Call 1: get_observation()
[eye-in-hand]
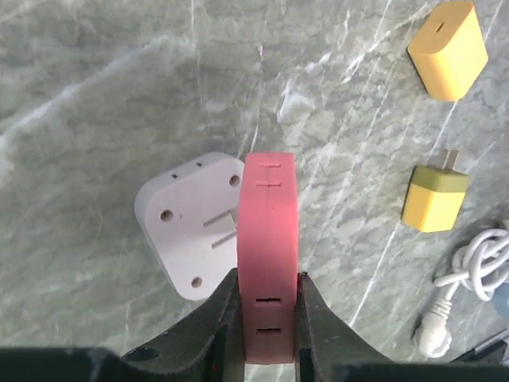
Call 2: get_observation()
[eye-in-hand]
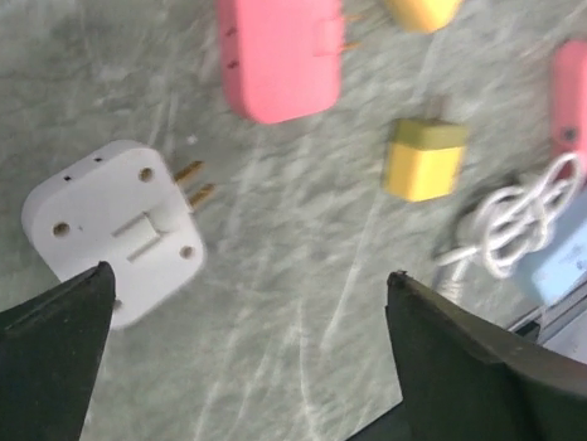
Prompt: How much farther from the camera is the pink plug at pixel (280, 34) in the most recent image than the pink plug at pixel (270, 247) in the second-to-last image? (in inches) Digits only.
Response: 3

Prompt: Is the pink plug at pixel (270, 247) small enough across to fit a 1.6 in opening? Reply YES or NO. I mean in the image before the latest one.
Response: YES.

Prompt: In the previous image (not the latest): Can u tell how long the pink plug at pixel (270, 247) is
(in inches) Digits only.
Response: 3

